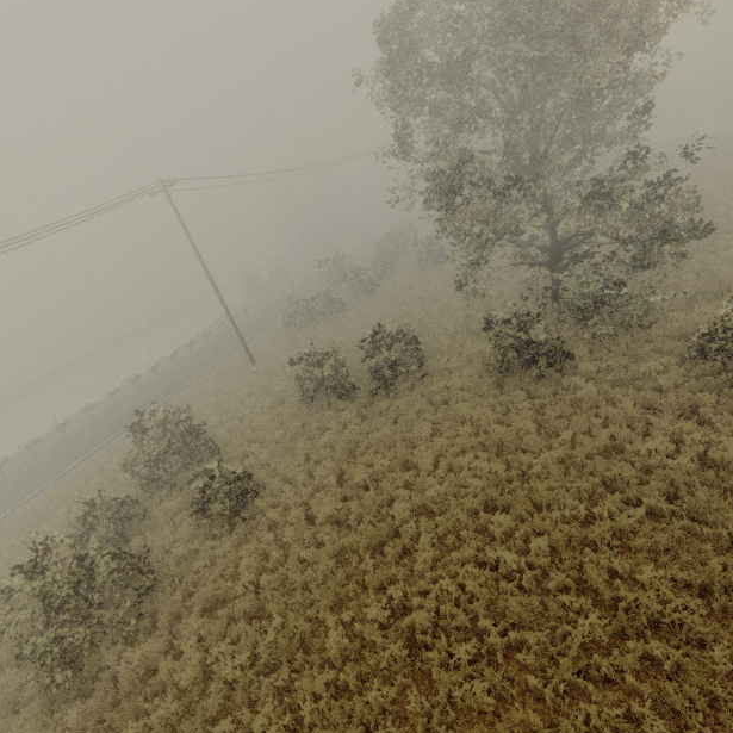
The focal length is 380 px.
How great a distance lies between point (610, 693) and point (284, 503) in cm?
943

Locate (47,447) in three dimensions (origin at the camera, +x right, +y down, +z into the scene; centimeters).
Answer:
(-2221, 562, 2619)

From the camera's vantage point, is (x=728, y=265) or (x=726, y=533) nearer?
(x=726, y=533)

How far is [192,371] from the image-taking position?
2993cm

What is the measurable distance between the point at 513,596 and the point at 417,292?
21.2 m

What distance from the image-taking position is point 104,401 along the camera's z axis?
29.7 m

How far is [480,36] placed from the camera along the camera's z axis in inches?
495

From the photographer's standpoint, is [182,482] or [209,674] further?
[182,482]

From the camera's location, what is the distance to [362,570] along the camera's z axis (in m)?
9.85

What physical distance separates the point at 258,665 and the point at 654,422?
11404 mm

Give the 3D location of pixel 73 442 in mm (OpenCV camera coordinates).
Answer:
(-19317, 5014, 24837)

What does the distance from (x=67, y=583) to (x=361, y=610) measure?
7.14 m

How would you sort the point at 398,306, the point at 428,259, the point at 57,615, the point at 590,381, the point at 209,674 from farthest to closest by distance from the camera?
the point at 428,259, the point at 398,306, the point at 590,381, the point at 57,615, the point at 209,674

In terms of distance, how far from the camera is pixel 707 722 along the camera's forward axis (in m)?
5.65

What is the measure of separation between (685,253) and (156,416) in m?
19.0

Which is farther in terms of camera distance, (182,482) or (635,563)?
(182,482)

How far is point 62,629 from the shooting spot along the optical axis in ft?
31.0

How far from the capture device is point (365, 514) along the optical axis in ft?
36.9

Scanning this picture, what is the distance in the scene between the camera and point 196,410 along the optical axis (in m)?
22.5

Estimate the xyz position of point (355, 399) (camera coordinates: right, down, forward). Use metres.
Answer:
(-0.50, 1.51, 17.34)

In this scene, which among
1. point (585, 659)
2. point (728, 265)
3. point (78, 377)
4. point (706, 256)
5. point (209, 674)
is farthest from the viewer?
point (78, 377)
